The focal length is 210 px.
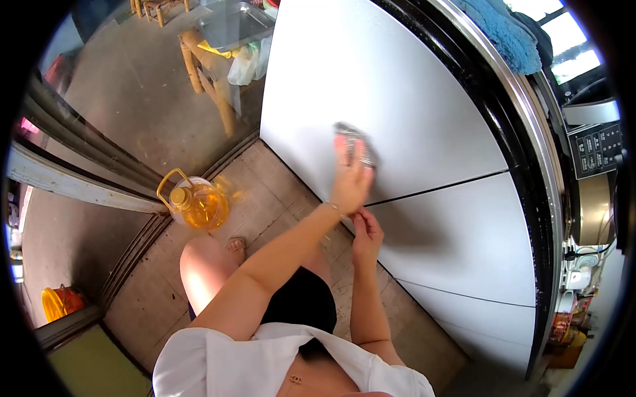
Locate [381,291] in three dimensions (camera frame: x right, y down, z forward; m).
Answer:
(0.298, 0.426, 0.886)

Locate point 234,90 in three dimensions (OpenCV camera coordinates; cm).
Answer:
(-28.5, -37.6, 56.5)

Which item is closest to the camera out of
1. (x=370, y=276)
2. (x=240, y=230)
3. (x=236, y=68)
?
(x=370, y=276)

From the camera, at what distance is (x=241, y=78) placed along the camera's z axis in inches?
18.39

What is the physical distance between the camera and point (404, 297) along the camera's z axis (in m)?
0.951

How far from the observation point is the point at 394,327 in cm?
91.5

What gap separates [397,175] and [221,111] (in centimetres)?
67.4

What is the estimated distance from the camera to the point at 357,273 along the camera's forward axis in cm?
37.2

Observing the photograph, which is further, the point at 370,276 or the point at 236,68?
the point at 236,68

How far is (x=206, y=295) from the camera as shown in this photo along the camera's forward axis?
30.6 cm

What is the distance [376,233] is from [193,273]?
347 millimetres

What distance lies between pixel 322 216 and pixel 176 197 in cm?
34.6

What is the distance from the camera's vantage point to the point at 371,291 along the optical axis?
36.1 cm

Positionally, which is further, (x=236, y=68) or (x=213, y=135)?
(x=213, y=135)

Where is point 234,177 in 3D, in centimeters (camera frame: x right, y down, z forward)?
(-34.7, -10.2, 78.2)

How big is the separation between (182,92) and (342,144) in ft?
3.079

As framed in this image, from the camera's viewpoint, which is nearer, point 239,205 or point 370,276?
point 370,276

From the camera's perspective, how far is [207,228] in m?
0.698

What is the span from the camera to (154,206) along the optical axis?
0.507 meters

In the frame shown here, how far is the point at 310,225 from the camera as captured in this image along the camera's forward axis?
347 millimetres

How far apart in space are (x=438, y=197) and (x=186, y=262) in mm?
497

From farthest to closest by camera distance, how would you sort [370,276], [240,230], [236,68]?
[240,230]
[236,68]
[370,276]

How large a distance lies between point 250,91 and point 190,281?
24.26 inches
